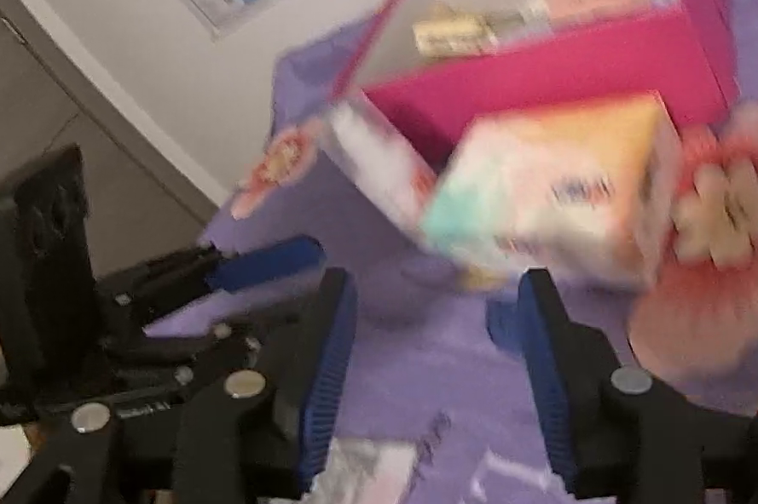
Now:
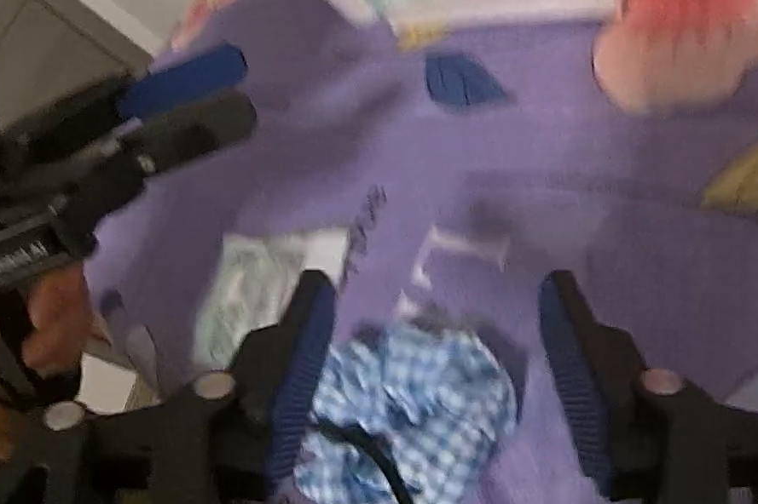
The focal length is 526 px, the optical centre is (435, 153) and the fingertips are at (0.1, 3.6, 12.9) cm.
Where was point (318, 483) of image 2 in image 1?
out of view
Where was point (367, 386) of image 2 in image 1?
out of view
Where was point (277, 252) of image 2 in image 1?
[351, 453]
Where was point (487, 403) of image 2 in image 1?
out of view
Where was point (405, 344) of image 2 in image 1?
out of view
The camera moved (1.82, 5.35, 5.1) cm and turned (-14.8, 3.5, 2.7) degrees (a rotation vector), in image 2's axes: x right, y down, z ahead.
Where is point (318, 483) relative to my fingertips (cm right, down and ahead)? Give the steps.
Match in image 1: out of view, so can't triangulate
Depth by eye ≈ 15.1 cm
Right of the camera ≈ -4.0 cm
Down from the camera ≈ 11.3 cm
From the fingertips = (right, down, depth) - fingertips = (-4.0, 11.3, 15.1) - (0.1, 3.6, 12.9) = (-4.1, 7.7, 2.2) cm
Between the fingers? no
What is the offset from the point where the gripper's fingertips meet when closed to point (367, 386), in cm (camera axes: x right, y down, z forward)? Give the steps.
Match in image 1: out of view, so can't triangulate
Depth by eye ≈ 16.7 cm
Right of the camera ≈ -2.3 cm
Down from the camera ≈ 8.0 cm
From the fingertips = (right, down, depth) - fingertips = (-2.3, 8.0, 16.7) - (0.1, 3.6, 12.9) = (-2.4, 4.4, 3.8) cm
Between the fingers? no
